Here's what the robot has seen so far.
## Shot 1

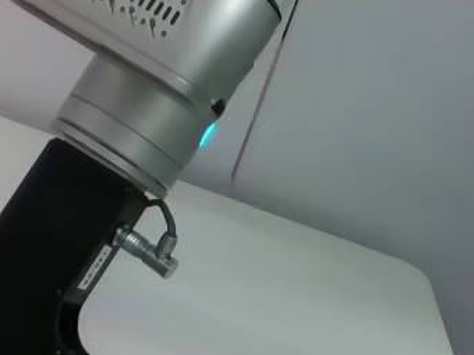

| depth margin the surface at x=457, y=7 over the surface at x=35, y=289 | 433 millimetres |
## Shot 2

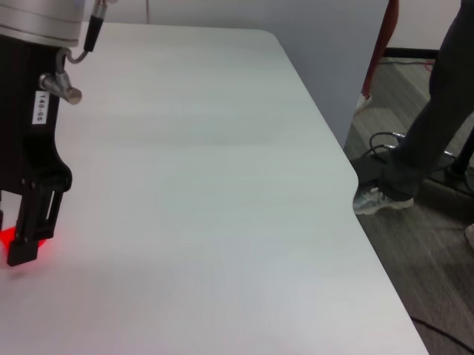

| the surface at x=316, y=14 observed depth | 742 millimetres |
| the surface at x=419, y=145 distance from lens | 1422 millimetres |
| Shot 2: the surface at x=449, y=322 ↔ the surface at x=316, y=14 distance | 987 millimetres |
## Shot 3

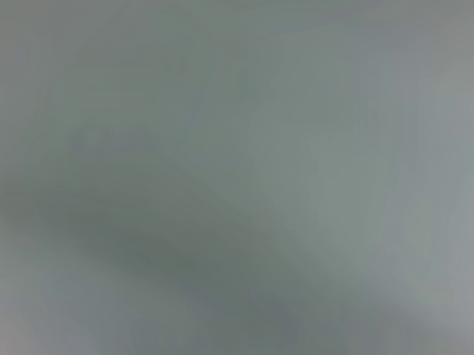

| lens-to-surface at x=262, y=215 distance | 211 millimetres |
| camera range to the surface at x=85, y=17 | 221 millimetres |
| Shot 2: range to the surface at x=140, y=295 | 311 millimetres |
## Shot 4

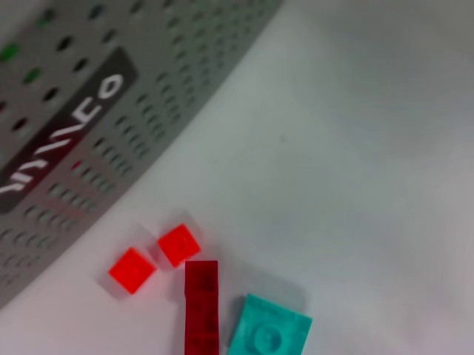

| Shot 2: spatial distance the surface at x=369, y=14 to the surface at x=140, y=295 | 635 millimetres |
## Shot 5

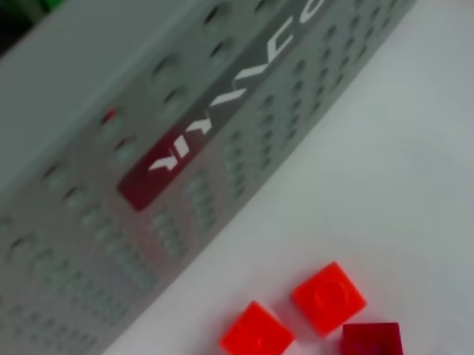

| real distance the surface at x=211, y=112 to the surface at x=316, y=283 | 99 millimetres |
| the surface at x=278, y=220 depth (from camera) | 232 millimetres |
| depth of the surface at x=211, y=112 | 134 millimetres |
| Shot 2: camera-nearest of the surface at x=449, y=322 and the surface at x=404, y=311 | the surface at x=404, y=311 |
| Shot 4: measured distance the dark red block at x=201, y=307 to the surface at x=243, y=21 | 128 millimetres |
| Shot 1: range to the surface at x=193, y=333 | 531 millimetres |
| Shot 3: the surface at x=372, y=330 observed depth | 205 millimetres |
